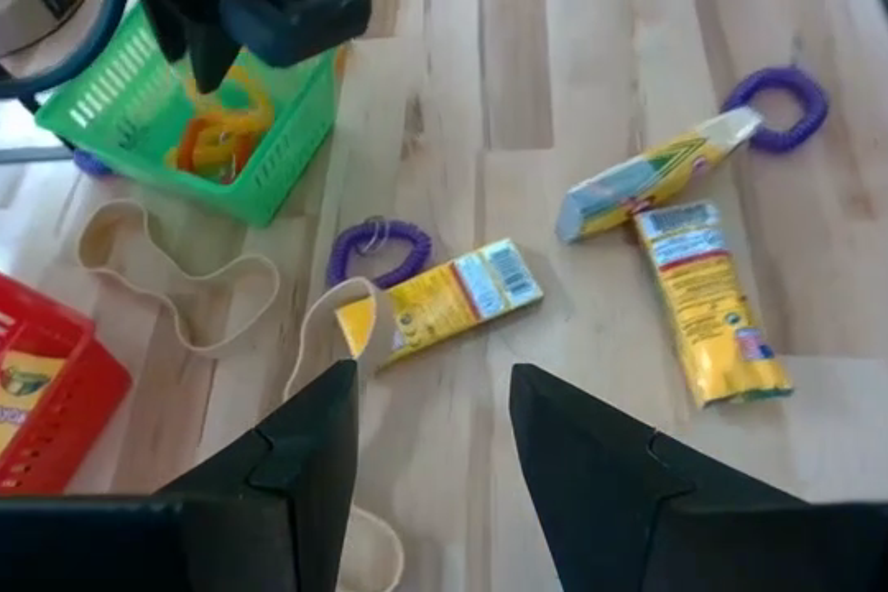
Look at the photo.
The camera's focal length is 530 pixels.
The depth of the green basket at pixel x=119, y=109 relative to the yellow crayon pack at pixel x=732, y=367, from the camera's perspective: farther.
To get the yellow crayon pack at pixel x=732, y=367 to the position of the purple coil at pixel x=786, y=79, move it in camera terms 0.076 m to the right, 0.146 m up and 0.070 m forward.
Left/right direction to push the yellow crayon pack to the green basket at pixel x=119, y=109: left.
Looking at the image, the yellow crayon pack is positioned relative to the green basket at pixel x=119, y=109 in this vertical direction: down.
